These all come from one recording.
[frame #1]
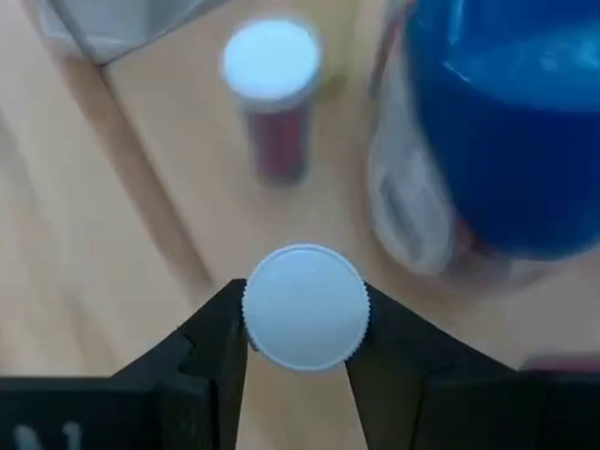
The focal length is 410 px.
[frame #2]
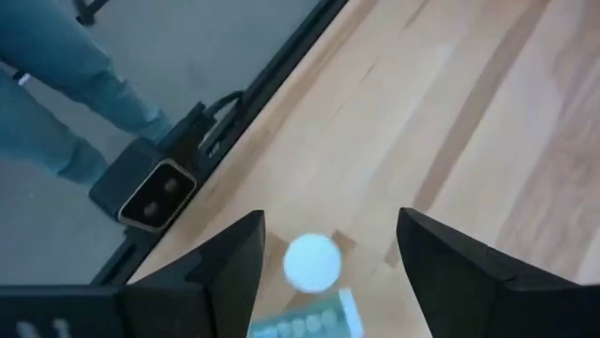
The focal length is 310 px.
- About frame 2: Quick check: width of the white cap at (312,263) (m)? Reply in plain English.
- To fit around the white cap at (312,263), the fingers should spread 0.027 m.
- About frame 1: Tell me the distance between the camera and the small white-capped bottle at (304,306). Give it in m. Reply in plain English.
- The scene depth at the small white-capped bottle at (304,306) is 0.080 m.
